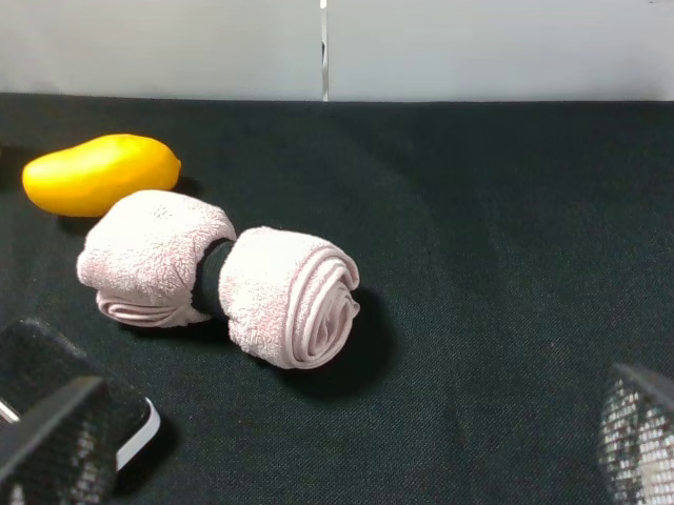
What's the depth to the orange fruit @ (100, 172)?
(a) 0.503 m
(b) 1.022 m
(a) 0.503 m
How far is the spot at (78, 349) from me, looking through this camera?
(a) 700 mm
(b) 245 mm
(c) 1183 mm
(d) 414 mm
(d) 414 mm
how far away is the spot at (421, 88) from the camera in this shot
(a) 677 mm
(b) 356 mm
(a) 677 mm
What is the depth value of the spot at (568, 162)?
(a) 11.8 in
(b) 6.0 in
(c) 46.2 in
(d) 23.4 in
(d) 23.4 in
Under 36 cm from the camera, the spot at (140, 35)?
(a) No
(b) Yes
(a) No
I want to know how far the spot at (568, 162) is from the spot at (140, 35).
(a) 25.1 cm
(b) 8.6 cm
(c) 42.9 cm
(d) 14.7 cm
(c) 42.9 cm
